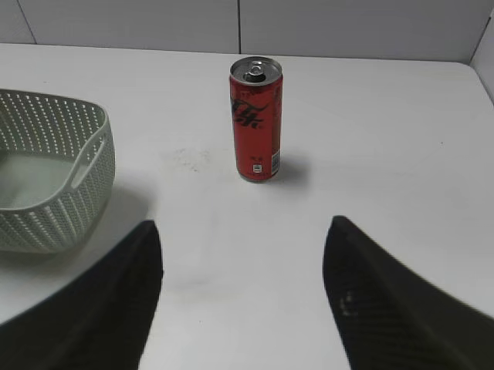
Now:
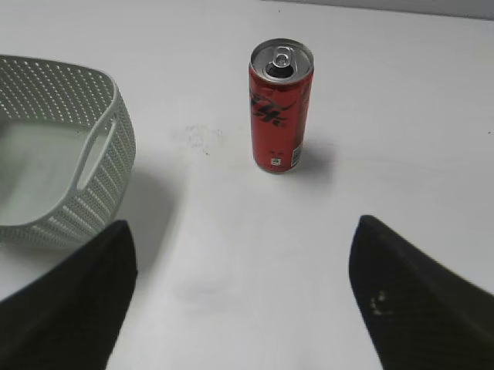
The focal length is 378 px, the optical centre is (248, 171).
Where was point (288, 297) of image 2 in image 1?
[273, 281]
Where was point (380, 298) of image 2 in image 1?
on the gripper
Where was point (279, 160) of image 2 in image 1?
[260, 167]
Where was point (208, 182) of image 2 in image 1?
[196, 192]
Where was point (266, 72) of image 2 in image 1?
[244, 79]
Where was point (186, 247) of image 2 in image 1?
[177, 246]
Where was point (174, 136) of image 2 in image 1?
[166, 159]
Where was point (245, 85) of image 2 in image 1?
[228, 118]
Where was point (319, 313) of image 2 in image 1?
[303, 293]
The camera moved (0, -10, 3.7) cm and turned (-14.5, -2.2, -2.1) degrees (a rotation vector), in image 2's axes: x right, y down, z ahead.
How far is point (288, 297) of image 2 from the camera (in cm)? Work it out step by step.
In image 1: (273, 281)
Lens distortion: small
Without the rotation = (273, 281) rotated by (14.5, 2.2, 2.1) degrees = (284, 184)
Disparity in y = 184 - 297 = -113 px
Pixels from centre = 184 - 171 = 13 px
Depth = (focal length * move down - pixels from centre * move ahead) / disparity = (378 * (-10) - 13 * 3.7) / (-113) = (-3780 - 48.1) / (-113) = -3828.1 / (-113) = 33.9 cm
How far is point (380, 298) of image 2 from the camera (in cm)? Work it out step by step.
In image 1: it moves with the camera, so can't triangulate
Depth ~ 10.0 cm
